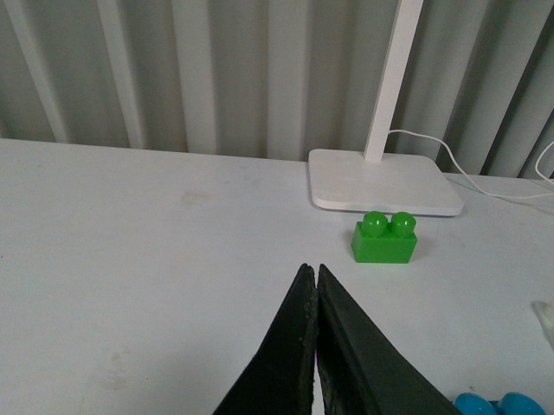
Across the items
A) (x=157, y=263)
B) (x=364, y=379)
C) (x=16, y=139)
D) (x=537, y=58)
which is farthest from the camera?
(x=16, y=139)

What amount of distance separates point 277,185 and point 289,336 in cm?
48.4

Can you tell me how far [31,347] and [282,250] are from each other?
0.260 metres

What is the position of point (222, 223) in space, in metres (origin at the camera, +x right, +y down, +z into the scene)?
(-0.072, 0.014, 0.456)

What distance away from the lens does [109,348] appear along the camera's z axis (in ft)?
0.981

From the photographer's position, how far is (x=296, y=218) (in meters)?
0.473

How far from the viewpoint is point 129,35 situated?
540 millimetres

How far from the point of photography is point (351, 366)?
2.53 inches

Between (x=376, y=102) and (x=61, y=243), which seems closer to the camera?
(x=61, y=243)

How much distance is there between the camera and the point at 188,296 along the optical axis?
1.154 ft

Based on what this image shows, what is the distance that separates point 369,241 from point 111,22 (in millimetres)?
498

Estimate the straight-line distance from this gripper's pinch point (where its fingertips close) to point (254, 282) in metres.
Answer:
0.278

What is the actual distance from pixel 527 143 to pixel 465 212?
18.9cm

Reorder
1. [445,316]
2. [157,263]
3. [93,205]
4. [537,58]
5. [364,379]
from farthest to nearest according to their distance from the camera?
[537,58] > [93,205] > [157,263] > [445,316] > [364,379]

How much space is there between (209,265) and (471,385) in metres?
0.274

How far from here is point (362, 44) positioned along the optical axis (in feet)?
1.795

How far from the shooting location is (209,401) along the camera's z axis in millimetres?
266

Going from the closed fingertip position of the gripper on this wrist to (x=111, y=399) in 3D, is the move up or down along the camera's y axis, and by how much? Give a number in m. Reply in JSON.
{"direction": "down", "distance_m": 0.125}

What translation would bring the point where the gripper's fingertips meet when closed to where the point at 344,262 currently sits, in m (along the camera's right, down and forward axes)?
(0.069, 0.039, 0.299)

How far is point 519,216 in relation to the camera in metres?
0.505

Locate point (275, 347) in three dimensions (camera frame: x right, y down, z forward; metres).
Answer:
(0.000, 0.026, 0.066)

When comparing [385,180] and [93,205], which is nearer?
[93,205]

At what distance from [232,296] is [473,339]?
0.235 m

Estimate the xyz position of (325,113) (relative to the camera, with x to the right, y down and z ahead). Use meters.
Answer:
(0.087, -0.177, 0.618)

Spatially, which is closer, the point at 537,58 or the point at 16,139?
the point at 537,58

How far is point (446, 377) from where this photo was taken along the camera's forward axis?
0.290 metres

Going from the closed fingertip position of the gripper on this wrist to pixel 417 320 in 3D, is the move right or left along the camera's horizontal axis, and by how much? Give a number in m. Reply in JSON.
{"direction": "right", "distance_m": 0.128}
